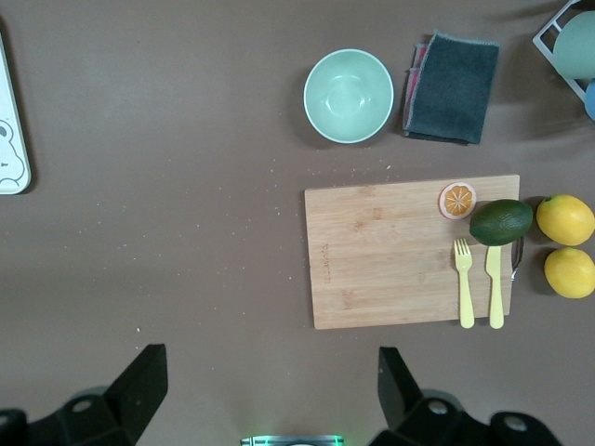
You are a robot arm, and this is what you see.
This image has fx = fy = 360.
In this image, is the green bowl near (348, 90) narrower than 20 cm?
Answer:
Yes
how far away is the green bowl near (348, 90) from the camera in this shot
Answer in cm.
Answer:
Estimated at 51 cm.
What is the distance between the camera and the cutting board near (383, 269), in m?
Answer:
Roughly 0.58 m.
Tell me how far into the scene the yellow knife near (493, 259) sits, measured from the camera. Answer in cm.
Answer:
About 57 cm.
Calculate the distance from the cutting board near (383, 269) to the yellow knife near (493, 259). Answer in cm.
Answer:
~17 cm
